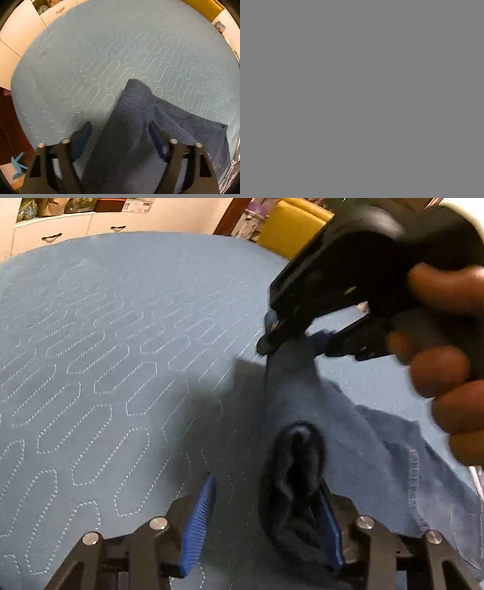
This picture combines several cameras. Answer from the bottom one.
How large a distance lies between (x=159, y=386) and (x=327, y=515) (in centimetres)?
16.8

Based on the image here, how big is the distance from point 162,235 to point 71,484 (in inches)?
28.98

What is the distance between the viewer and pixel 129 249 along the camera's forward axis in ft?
1.352

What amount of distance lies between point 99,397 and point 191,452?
0.281 ft

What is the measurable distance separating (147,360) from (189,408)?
0.066m

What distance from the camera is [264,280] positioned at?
63.6 centimetres

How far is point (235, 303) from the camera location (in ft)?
1.345

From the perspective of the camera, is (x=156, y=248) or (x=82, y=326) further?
(x=156, y=248)

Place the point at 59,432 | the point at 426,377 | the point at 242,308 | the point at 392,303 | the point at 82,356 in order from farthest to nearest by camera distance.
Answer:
the point at 242,308 > the point at 82,356 > the point at 59,432 > the point at 392,303 > the point at 426,377

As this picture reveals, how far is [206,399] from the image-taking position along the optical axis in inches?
8.58

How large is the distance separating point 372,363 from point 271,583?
24.42 inches

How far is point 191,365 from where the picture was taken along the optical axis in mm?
241

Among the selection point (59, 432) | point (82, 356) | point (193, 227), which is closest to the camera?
point (59, 432)

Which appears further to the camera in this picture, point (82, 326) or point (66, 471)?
point (82, 326)

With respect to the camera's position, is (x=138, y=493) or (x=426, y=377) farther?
(x=138, y=493)

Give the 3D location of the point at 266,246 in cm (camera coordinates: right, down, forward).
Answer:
(14.5, -101.1, 143.1)

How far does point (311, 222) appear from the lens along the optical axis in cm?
119.5

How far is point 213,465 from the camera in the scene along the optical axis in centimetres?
17.2

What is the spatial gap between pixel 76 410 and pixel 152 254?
42.8 centimetres

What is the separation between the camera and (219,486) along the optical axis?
0.162 meters

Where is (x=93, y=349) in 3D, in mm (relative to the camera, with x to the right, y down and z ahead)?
(-139, -45, 194)

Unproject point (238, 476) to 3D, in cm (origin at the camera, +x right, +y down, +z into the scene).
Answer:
(-0.3, 6.2, 17.6)

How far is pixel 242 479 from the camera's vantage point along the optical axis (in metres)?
0.175
